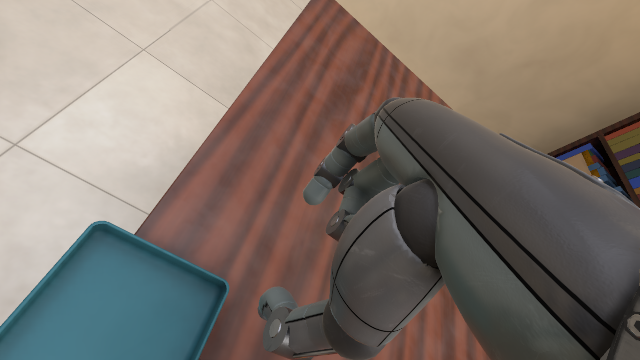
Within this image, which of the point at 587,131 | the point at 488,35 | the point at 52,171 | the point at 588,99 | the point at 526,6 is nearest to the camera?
the point at 52,171

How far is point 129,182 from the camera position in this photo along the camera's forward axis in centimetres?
101.2

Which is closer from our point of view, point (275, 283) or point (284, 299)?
point (284, 299)

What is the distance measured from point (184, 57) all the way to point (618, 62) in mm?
2866

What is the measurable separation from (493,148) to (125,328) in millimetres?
295

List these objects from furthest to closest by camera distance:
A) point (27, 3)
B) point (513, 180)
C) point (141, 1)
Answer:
point (141, 1) → point (27, 3) → point (513, 180)

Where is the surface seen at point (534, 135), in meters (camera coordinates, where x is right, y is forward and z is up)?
(1.927, 2.752, 0.400)

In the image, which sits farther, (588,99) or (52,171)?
(588,99)

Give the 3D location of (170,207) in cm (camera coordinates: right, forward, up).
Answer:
(-15.4, 31.5, -2.8)

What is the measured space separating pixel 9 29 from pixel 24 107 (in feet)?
1.003

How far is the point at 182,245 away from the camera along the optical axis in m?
0.306

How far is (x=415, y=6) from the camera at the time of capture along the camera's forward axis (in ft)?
7.338

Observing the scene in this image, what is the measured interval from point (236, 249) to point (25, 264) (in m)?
0.811

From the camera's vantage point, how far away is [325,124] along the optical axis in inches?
20.59

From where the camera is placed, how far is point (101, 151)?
1004mm

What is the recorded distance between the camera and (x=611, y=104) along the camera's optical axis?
240.0 centimetres

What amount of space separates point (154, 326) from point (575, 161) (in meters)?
2.772

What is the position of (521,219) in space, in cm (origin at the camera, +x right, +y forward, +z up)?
(4.1, 6.2, -0.8)

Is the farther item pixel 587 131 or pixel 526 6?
pixel 587 131

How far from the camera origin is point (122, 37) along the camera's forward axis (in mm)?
1234

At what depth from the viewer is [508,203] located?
0.066 metres

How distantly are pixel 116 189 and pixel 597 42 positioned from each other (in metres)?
2.988

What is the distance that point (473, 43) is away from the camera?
7.620 feet
